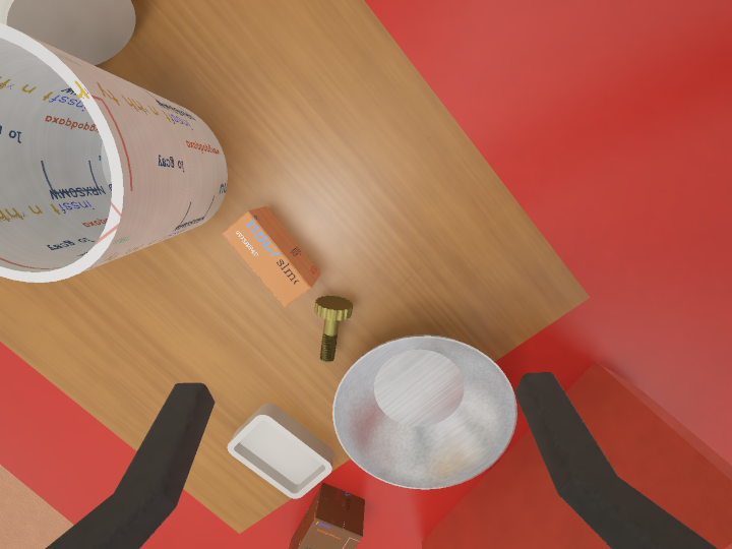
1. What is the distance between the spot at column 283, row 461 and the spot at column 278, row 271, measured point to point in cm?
About 16 centimeters
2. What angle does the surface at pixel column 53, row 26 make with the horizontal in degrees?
About 90 deg
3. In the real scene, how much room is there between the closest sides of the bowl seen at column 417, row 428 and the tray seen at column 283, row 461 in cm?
About 4 centimeters
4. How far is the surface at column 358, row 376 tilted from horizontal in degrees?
About 48 deg
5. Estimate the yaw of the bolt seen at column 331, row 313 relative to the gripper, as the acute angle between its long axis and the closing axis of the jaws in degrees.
About 80 deg
